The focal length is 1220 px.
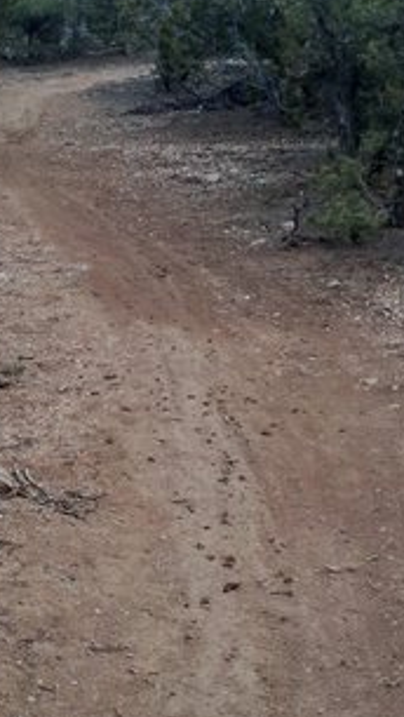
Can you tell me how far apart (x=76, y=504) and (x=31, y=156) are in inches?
484

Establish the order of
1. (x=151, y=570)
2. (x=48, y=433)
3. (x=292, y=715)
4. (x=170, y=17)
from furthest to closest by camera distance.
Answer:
(x=170, y=17) → (x=48, y=433) → (x=151, y=570) → (x=292, y=715)

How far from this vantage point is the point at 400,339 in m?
10.0

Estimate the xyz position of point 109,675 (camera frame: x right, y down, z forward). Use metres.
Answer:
(-0.42, 1.43, 5.48)

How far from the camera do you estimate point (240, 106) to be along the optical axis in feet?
72.7

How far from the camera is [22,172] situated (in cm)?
1706

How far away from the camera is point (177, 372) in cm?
929

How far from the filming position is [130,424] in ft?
27.1

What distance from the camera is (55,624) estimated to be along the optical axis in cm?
582

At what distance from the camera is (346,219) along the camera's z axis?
1229cm

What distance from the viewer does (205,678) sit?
18.1 feet

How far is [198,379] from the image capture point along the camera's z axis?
9152 mm

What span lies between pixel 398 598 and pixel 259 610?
0.72 meters

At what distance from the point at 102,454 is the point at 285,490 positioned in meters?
1.21

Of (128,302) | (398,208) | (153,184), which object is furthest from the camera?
(153,184)

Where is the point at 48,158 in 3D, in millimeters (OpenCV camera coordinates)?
(-2329, -3022, 18375)

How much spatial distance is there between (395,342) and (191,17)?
38.7ft

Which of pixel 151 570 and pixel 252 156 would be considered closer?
pixel 151 570

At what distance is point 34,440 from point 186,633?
7.94ft

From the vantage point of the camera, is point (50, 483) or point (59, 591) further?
point (50, 483)

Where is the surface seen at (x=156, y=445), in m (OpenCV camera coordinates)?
(-0.30, 0.57, 7.97)

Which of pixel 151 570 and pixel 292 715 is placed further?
pixel 151 570

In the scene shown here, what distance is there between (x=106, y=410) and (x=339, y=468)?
1.74 m
